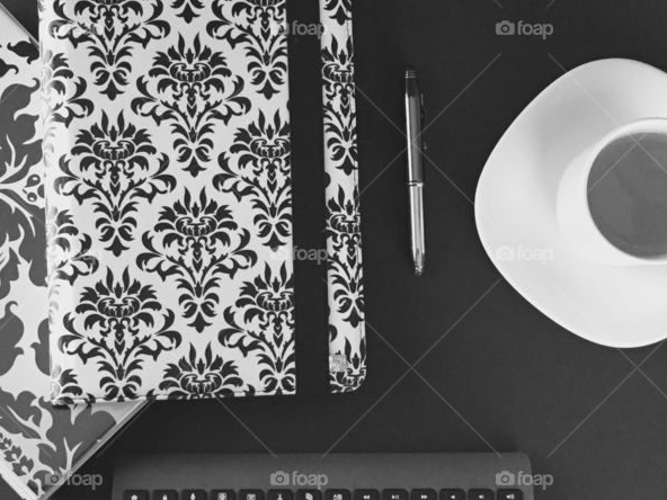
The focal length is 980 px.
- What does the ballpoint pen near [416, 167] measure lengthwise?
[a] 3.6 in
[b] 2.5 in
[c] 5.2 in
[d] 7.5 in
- [c]
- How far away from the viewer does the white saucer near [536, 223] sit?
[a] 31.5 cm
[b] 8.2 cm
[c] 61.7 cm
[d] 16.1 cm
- [c]
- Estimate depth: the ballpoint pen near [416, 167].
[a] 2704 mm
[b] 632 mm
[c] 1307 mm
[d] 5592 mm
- [b]
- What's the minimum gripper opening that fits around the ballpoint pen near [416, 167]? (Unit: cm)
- 0.9 cm
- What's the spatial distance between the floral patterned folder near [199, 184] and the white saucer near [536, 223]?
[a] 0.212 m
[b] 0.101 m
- [a]
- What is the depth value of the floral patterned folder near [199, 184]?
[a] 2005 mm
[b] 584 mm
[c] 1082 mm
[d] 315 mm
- [b]
